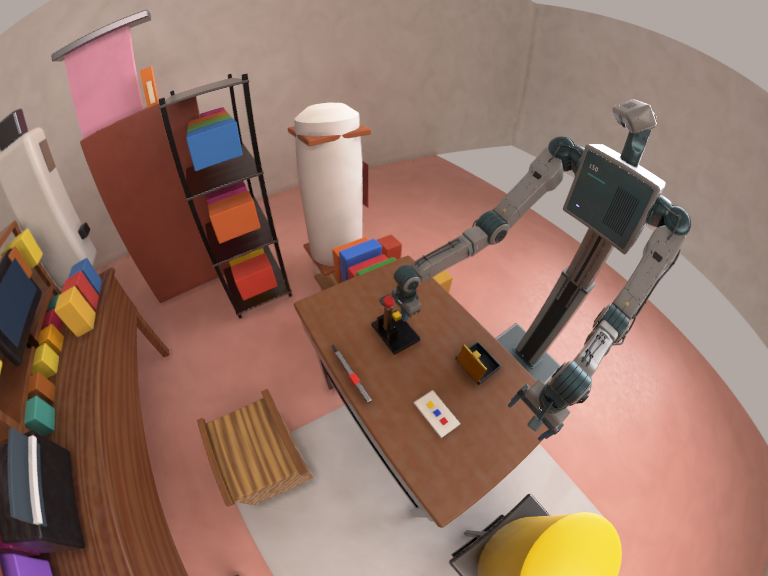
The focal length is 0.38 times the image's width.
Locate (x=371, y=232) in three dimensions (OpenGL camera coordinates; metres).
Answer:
(-0.125, 0.553, -2.897)

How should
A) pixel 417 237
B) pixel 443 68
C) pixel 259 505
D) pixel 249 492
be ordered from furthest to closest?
1. pixel 443 68
2. pixel 417 237
3. pixel 259 505
4. pixel 249 492

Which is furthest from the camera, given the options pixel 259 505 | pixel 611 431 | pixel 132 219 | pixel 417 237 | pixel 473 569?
pixel 417 237

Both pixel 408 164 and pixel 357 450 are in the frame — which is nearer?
pixel 357 450

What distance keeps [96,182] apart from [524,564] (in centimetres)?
290.3

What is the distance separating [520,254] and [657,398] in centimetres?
194.9

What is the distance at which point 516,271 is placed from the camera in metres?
2.568

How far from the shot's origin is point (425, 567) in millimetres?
1004

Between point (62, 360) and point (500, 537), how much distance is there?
2.061 meters

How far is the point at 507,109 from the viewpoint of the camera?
467.2 cm

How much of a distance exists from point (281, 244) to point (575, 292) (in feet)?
8.202

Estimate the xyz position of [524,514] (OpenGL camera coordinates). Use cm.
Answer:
(56.0, -90.2, -83.2)

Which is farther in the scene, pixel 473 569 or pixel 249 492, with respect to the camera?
pixel 249 492

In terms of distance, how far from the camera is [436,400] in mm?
903

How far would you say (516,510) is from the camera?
849 millimetres

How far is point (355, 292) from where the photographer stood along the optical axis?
1237 mm

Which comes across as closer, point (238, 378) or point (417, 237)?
point (238, 378)

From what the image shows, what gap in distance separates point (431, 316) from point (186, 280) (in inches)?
87.01

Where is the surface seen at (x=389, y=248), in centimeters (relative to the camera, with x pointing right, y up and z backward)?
(4.6, 33.0, -244.0)

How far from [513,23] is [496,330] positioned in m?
5.288

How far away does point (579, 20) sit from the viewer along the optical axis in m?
2.716

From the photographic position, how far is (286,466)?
112.4 cm

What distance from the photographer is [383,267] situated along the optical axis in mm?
1351
